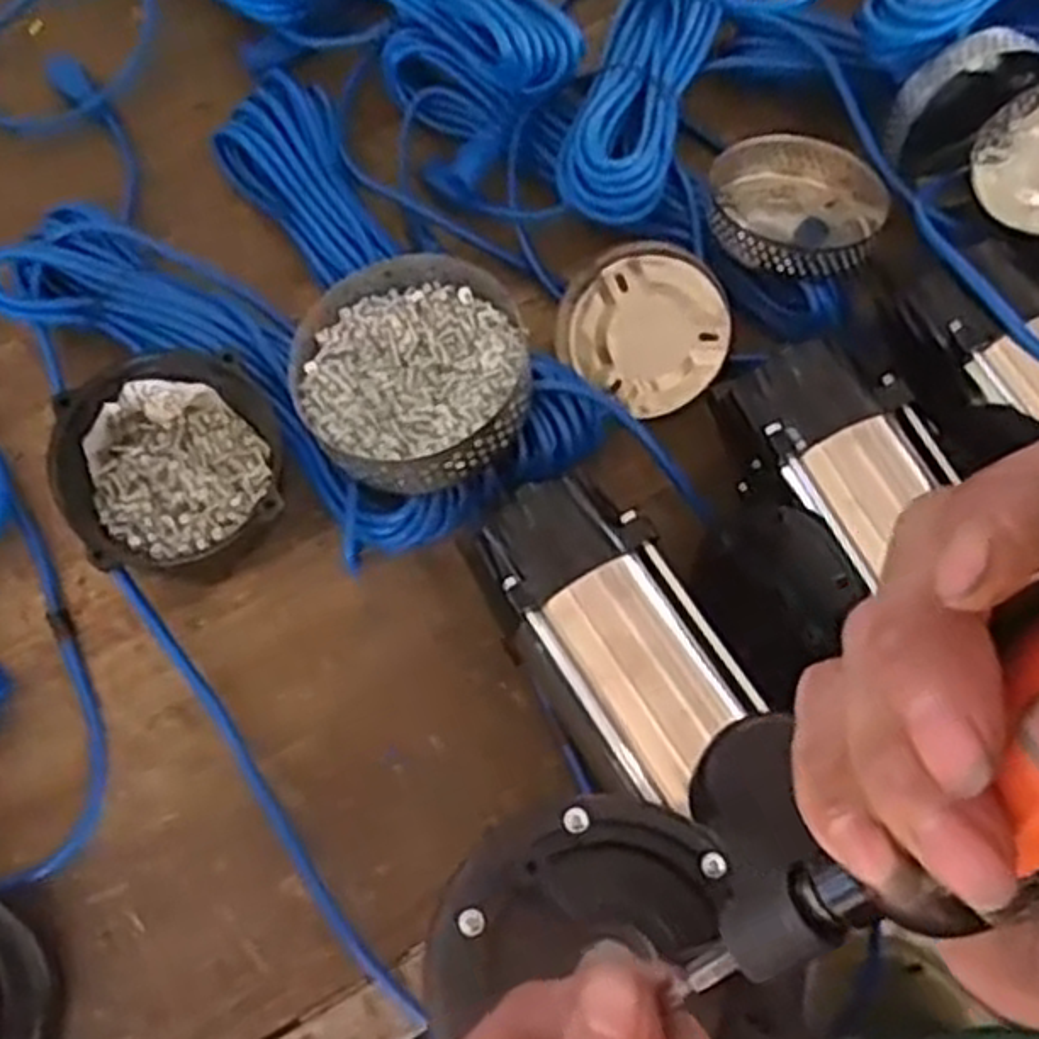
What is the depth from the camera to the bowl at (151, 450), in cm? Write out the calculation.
Edges: (48, 462), (283, 462)
Physical span across the line of sight: about 13.8 cm
Span in the image = 283 - 48 = 235 px
Focal length: about 1080 px
Depth = focal length * physical span / span in the image = 1080 * 13.8 / 235 = 63.4 cm
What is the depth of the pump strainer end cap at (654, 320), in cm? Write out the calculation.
Edges: (579, 274), (717, 377)
Physical span across the line of sight: about 10.9 cm
Span in the image = sqrt((717 - 579)^2 + (377 - 274)^2) = 172 px
Depth = focal length * physical span / span in the image = 1080 * 10.9 / 172 = 68.4 cm
